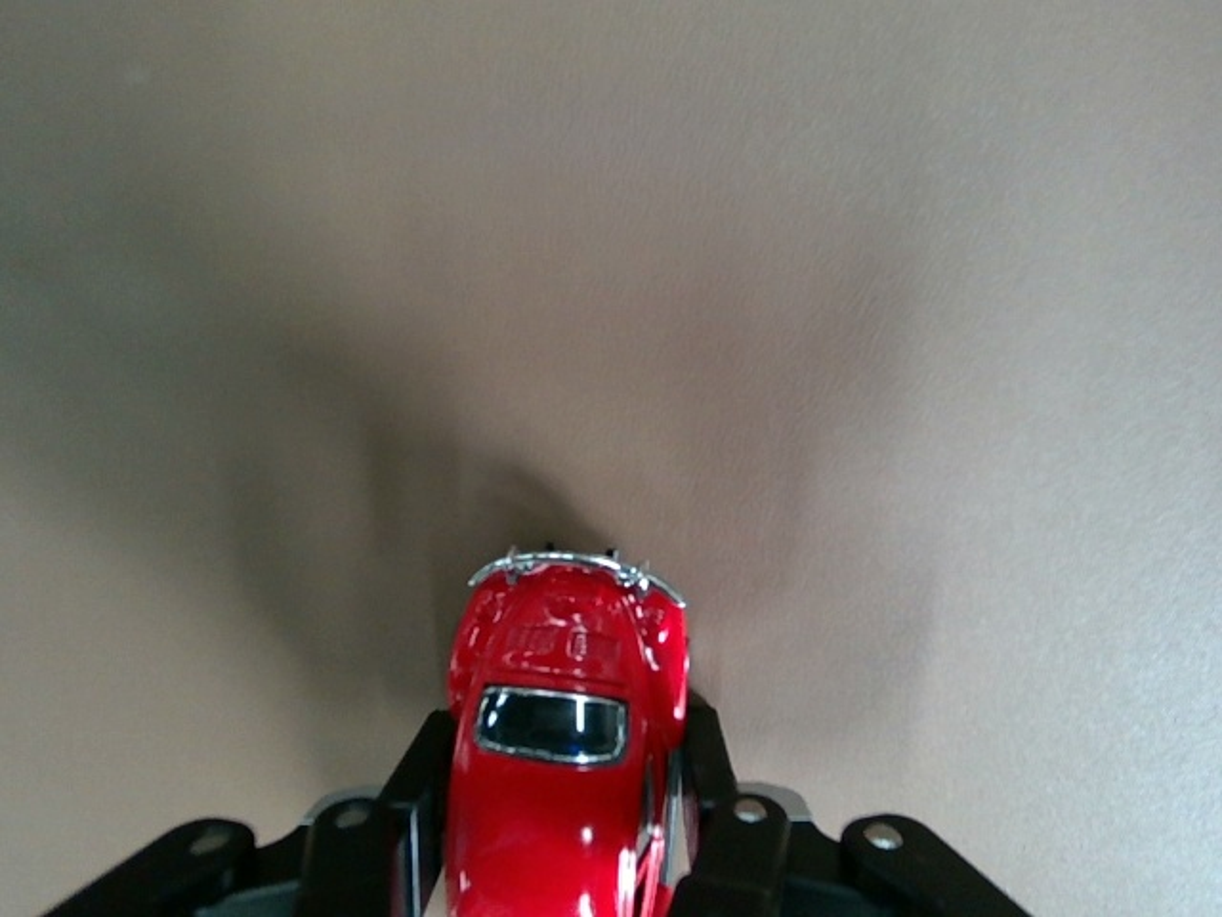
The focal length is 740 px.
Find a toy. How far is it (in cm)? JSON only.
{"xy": [566, 749], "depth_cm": 12.0}
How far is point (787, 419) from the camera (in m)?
0.139
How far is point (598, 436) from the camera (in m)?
0.146
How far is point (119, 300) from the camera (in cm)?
15.6
